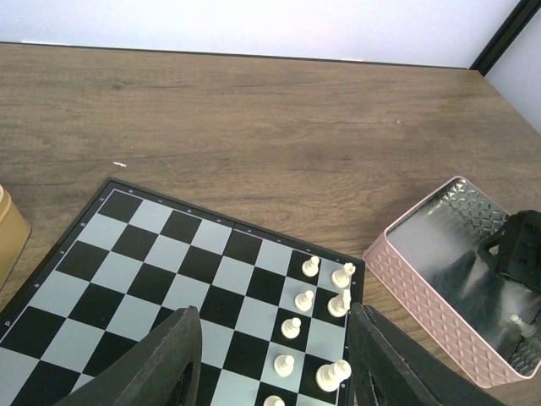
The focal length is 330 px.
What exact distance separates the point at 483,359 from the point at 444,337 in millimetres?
35

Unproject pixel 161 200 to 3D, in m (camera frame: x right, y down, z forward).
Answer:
(-0.116, -0.005, 0.339)

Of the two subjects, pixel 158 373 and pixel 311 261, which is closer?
pixel 158 373

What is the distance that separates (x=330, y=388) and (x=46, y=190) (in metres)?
0.330

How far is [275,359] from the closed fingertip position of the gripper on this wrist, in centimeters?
19.7

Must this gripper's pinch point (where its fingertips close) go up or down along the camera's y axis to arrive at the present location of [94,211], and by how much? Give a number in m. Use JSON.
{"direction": "up", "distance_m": 0.030}

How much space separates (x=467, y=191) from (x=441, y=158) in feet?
0.359

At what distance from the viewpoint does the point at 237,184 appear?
1.291 feet

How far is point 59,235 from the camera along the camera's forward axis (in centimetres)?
31.1

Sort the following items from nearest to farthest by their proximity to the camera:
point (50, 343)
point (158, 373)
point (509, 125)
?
point (158, 373) → point (50, 343) → point (509, 125)

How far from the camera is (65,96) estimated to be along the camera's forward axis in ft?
1.383

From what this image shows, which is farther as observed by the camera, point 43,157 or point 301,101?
point 301,101

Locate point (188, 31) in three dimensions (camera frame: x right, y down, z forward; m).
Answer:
(-0.141, -0.286, 0.540)

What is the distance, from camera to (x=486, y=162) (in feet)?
1.724

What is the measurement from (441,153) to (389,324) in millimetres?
510

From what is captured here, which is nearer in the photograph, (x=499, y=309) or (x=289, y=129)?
(x=499, y=309)

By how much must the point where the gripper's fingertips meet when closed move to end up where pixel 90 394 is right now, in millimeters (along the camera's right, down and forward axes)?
(-30, -4, -43)

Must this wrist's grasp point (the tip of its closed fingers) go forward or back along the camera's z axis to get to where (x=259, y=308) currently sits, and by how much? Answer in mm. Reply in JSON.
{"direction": "forward", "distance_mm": 198}

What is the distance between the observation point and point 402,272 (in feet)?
1.058

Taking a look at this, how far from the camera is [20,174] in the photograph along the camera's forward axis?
1.117 feet

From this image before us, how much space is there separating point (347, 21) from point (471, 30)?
295 millimetres

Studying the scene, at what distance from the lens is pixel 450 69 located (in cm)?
70.1

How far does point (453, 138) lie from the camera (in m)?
0.548

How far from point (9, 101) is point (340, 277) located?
43.8 centimetres

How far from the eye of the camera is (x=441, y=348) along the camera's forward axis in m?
0.324

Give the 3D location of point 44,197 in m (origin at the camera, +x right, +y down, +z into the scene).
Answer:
(-0.232, -0.008, 0.331)

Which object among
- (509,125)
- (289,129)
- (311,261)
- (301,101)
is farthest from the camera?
(509,125)
